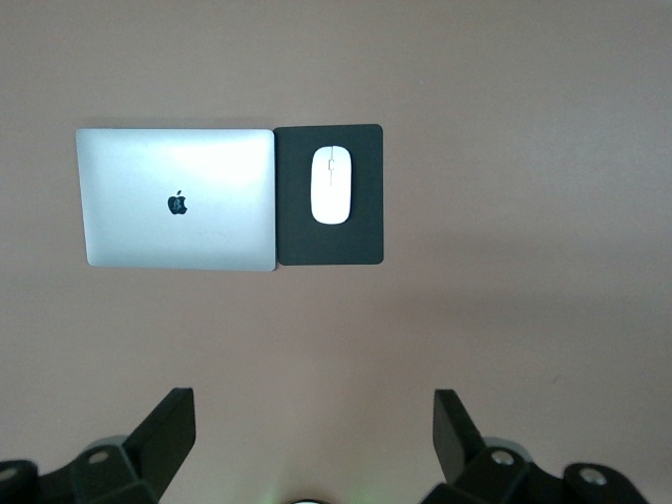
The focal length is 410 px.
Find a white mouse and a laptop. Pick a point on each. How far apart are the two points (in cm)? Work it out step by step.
White mouse: at (332, 167), depth ≈ 58.9 cm
Laptop: at (175, 198), depth ≈ 61.7 cm
Gap in the image plane ≈ 24.2 cm
Depth gap = 61.7 − 58.9 = 2.8 cm
Straight-line distance = √(gap in the image plane² + depth gap²) = √(24.2² + 2.8²) = 24.4 cm
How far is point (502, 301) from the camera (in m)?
0.631
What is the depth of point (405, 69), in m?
0.579
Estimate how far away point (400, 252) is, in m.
0.625
